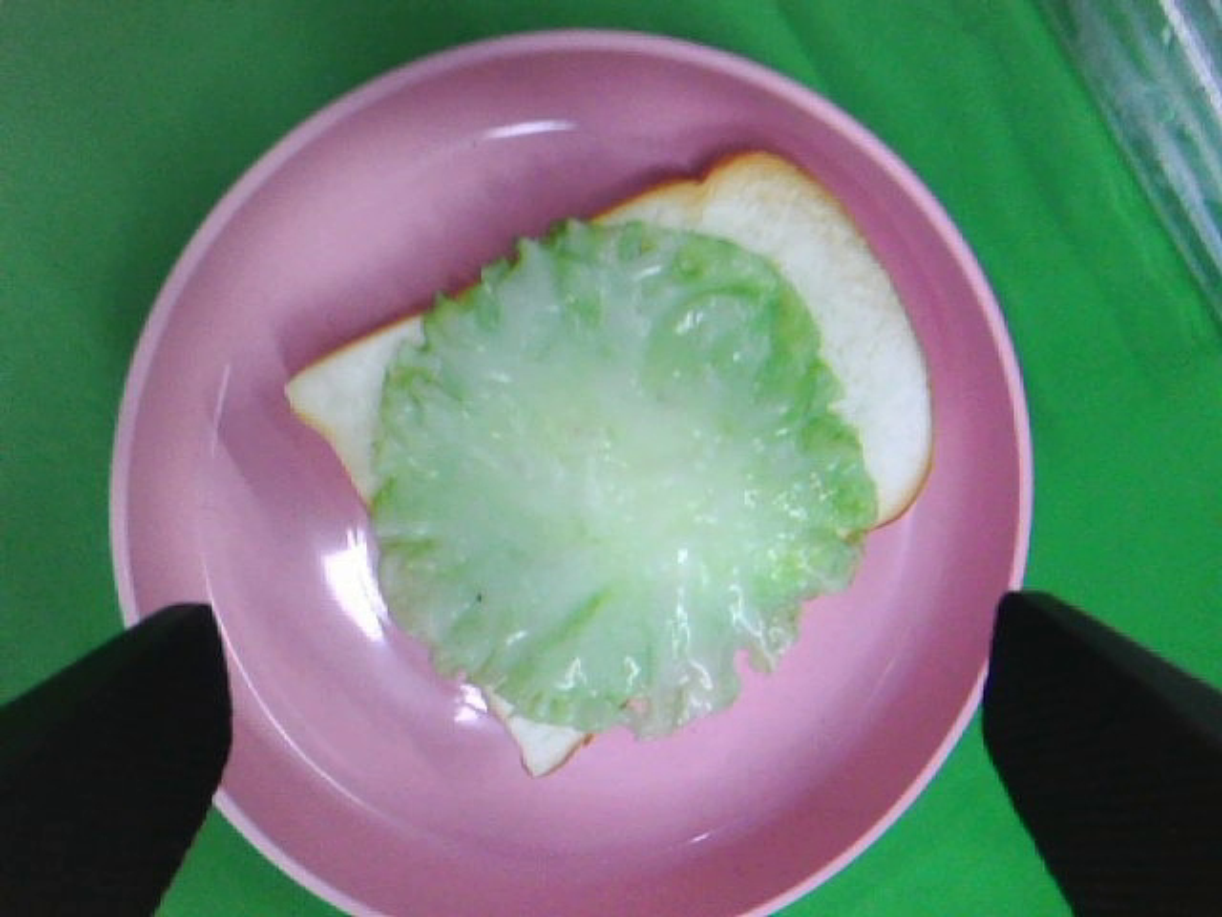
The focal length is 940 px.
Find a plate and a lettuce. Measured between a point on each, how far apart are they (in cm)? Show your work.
Plate: pixel (371, 774), depth ≈ 22.8 cm
Lettuce: pixel (625, 482), depth ≈ 21.2 cm
Offset in the image plane ≈ 9.4 cm
Depth offset = 22.8 − 21.2 = 1.6 cm
Total distance = √(offset in the image plane² + depth offset²) = √(9.4² + 1.6²) = 9.5 cm
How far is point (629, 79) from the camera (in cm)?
21.0
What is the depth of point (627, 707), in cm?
21.9
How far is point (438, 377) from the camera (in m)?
0.205
